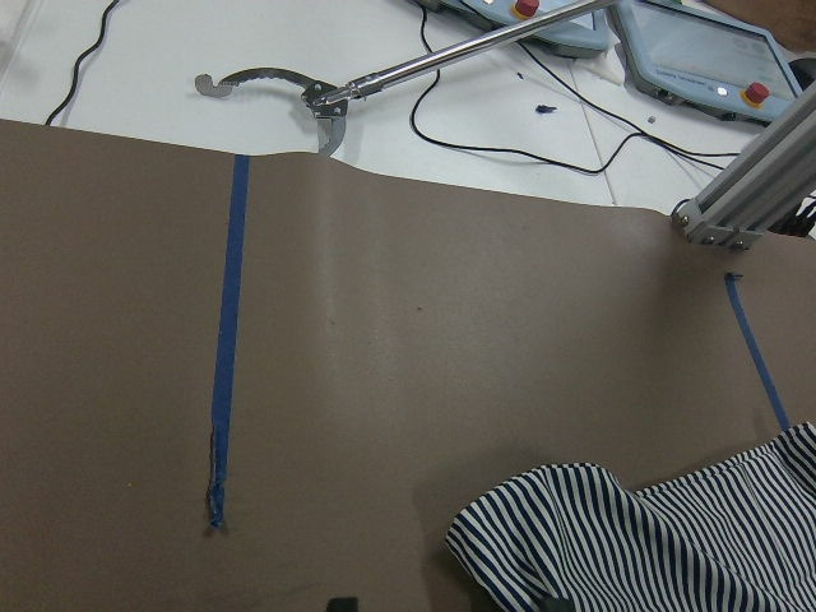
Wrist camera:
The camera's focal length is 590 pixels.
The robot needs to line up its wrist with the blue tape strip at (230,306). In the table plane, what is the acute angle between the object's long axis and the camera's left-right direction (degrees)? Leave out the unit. 85
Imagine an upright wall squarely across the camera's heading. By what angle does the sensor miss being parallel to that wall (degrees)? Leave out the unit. 55
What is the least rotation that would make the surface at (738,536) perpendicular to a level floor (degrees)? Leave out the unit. 87
